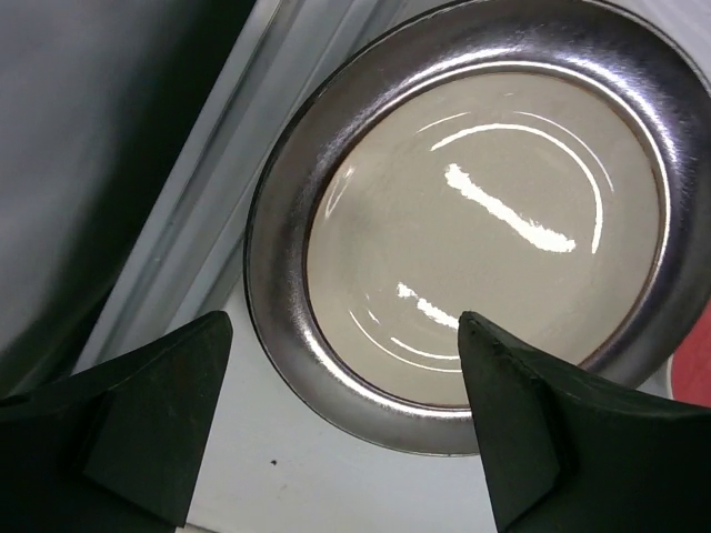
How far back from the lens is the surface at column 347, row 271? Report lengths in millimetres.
The depth is 220 millimetres.
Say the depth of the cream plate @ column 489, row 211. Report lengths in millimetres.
Estimated at 218 millimetres.
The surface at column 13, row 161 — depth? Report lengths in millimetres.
Somewhere near 188 millimetres.
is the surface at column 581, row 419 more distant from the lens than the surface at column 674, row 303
nope
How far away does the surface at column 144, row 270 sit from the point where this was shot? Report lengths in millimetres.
It's 247 millimetres away.
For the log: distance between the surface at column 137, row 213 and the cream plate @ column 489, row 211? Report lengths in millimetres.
I get 204 millimetres.
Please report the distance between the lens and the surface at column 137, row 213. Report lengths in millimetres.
The depth is 261 millimetres.
